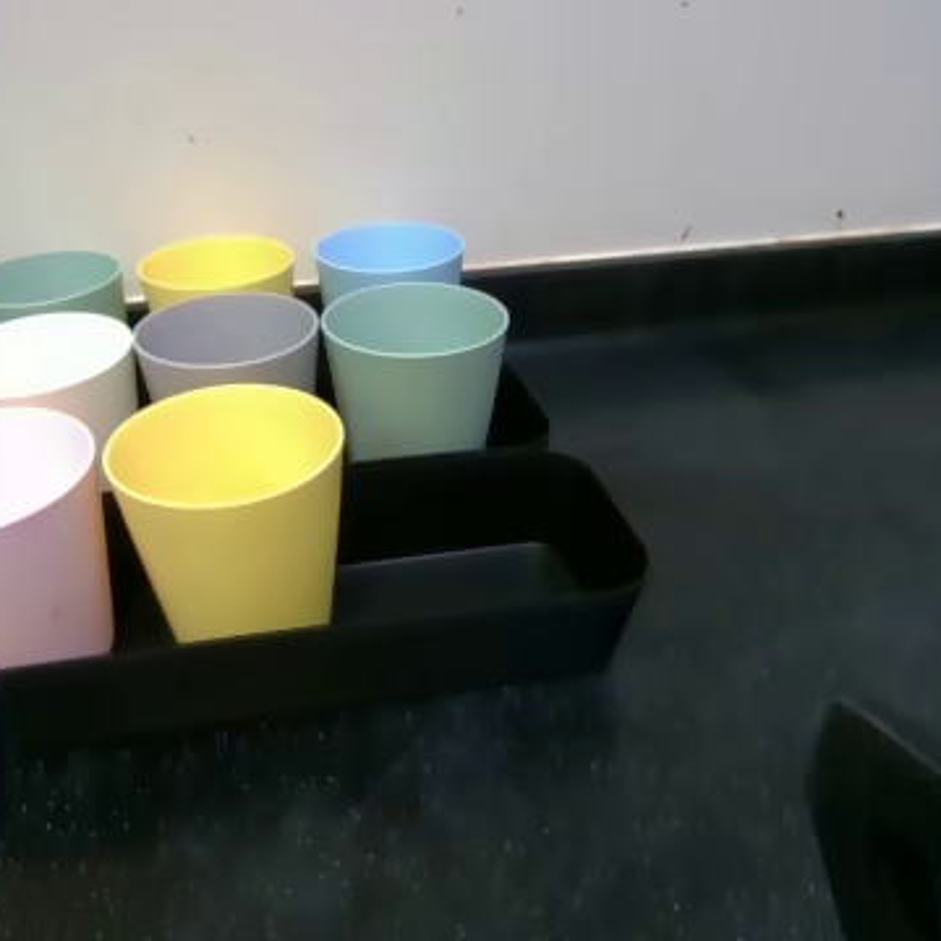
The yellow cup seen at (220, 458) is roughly 2.5 inches across.
